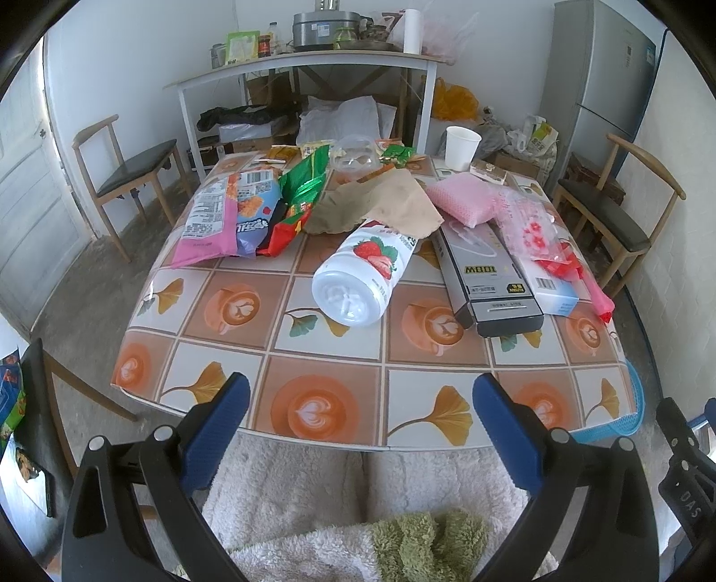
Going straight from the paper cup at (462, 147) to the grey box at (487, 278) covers 14 inches.
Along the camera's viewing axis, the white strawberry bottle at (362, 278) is 8 inches out.
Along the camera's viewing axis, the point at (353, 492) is 10 inches out.
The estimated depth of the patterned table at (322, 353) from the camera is 9 inches.
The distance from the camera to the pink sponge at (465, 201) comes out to 12 inches.
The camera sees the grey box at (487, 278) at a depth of 10 inches.
